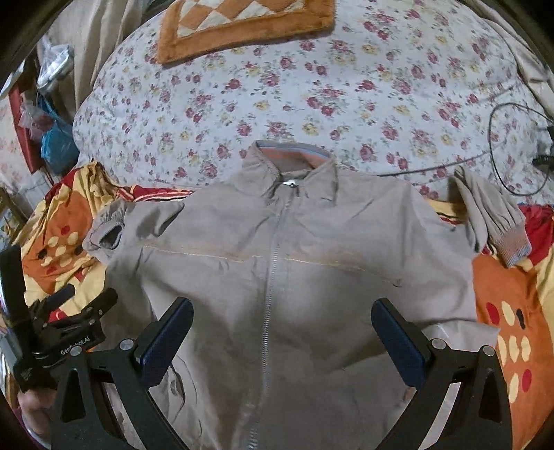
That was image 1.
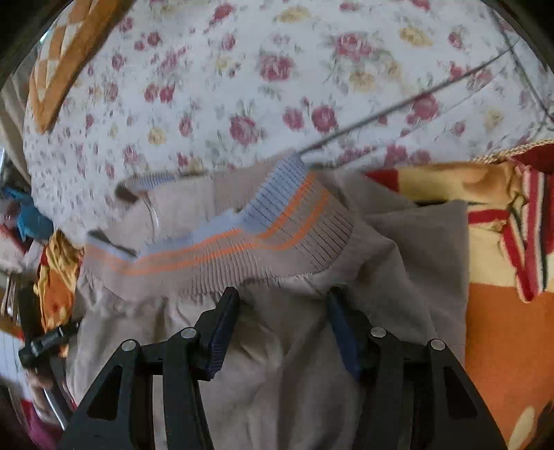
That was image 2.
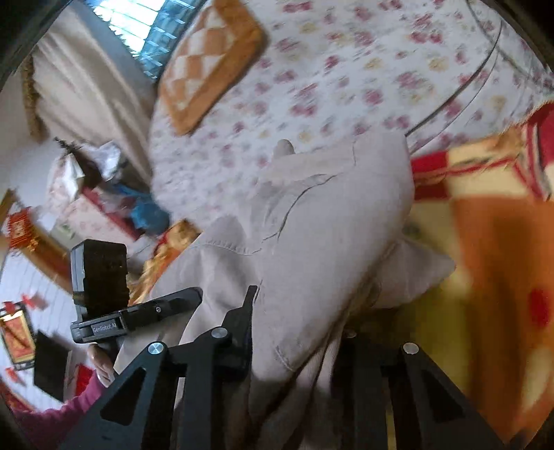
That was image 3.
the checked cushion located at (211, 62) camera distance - 326 mm
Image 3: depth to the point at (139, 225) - 999 mm
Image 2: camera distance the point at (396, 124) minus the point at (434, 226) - 24 mm
